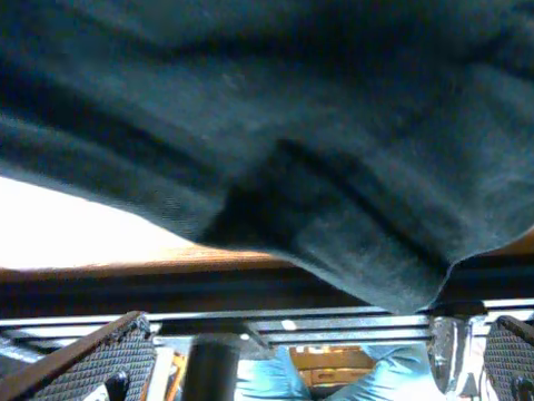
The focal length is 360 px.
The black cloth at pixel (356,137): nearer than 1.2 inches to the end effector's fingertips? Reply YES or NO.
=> NO
